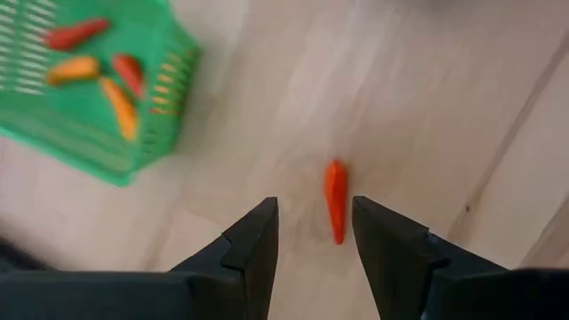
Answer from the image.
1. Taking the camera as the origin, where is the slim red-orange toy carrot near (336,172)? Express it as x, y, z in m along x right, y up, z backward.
[0.033, -0.006, -0.191]
